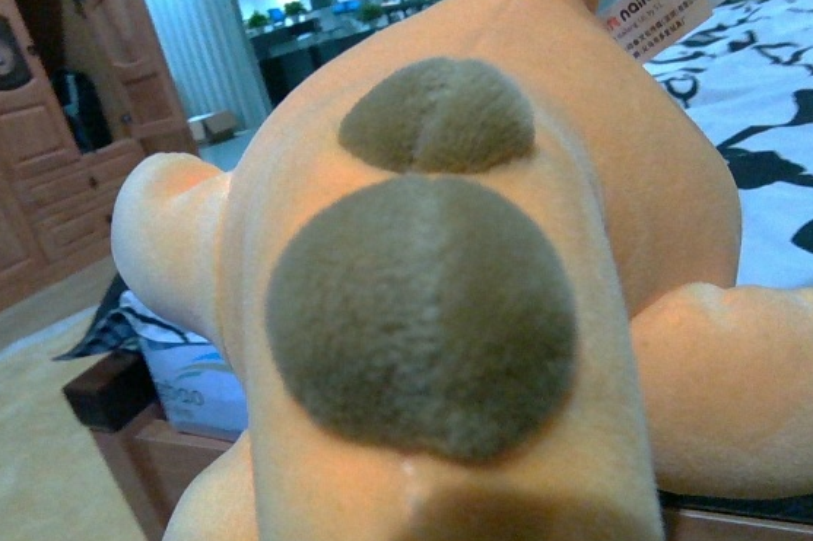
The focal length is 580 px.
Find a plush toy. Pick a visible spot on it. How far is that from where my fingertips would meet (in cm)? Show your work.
Where the fingertips would meet: at (410, 415), depth ~ 10.0 cm
Plush toy: at (460, 263), depth ~ 5.3 cm
Ahead = object depth - fingertip depth = 5.3 - 10.0 = -4.7 cm
Right of the fingertips ~ 0.1 cm
Down from the fingertips ~ -2.4 cm
Distance = sqrt(ahead**2 + right**2 + down**2) = sqrt((-4.7)**2 + 0.1**2 + (-2.4)**2) = 5.3 cm
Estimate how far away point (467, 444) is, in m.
0.053
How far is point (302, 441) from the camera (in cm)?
5.7
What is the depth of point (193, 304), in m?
0.119
